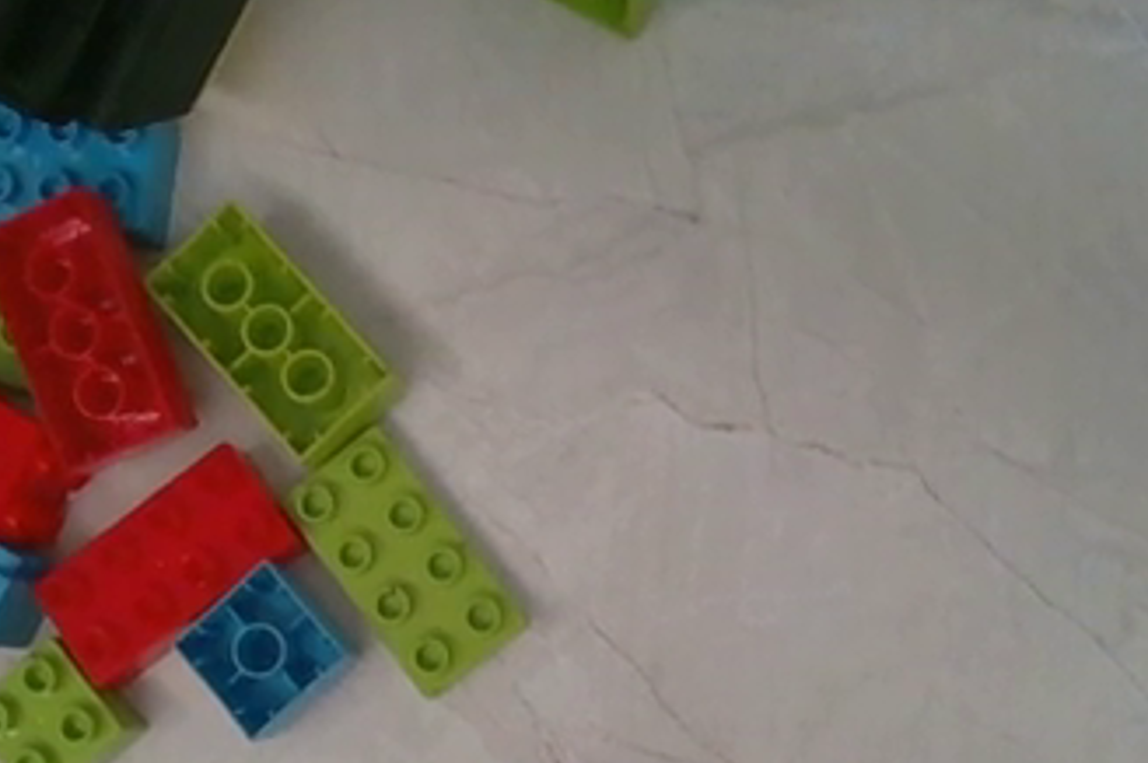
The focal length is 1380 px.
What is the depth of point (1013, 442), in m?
0.330
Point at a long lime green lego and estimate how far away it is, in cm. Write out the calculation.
Pixel: (435, 600)
Edge pixels: (326, 463), (481, 662)
Span in pixels = √((481 − 326)² + (662 − 463)²) = 252 px
True span ≈ 6.4 cm
Depth = focal length × true span / span in pixels = 1380 × 6.4 / 252 = 35.0 cm
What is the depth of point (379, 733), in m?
0.351
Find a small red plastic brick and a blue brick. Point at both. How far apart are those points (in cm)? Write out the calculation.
Small red plastic brick: at (183, 547), depth ≈ 34.5 cm
Blue brick: at (264, 645), depth ≈ 34.1 cm
Difference across the image ≈ 3.2 cm
Depth difference = 34.5 − 34.1 = 0.4 cm
Total distance = √(difference across the image² + depth difference²) = √(3.2² + 0.4²) = 3.2 cm
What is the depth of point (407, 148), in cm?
36.4
